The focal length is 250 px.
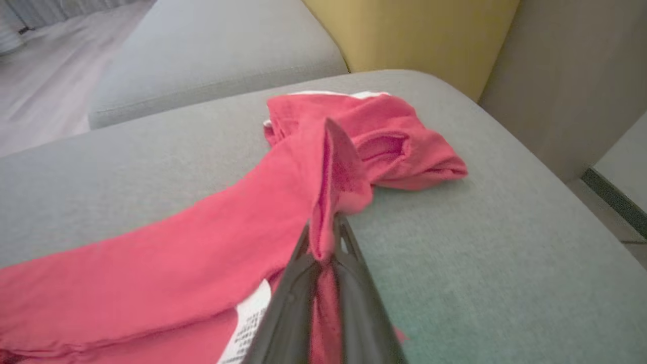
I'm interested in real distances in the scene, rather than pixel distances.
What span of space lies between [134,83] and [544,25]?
769 mm

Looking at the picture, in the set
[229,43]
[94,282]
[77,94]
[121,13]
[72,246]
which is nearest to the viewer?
[94,282]

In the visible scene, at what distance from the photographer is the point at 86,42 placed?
6.118 feet

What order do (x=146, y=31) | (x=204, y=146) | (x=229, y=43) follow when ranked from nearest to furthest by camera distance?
(x=204, y=146) → (x=229, y=43) → (x=146, y=31)

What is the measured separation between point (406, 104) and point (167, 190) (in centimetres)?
24.5

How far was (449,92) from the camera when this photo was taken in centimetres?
35.2

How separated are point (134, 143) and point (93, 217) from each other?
113 mm

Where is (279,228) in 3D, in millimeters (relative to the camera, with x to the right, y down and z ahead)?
(-29, 17, 160)

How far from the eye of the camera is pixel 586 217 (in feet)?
0.665

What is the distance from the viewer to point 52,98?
4.246ft

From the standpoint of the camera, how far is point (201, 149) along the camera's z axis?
27.1cm

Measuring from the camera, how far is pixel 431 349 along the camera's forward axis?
15.1 cm

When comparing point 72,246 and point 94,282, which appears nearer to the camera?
point 94,282

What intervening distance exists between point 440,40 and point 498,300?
0.470m

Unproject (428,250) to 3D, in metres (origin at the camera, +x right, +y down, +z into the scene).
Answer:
(0.080, 0.037, 0.189)

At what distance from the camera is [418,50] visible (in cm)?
45.3

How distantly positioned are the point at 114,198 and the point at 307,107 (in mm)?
205

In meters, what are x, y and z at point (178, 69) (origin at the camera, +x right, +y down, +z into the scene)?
(-0.287, -0.262, 0.481)

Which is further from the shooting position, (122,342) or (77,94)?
(77,94)

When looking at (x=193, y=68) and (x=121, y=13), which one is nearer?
(x=193, y=68)

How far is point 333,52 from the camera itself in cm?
52.6

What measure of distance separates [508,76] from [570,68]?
11.8 centimetres

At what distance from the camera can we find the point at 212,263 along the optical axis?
0.159 metres
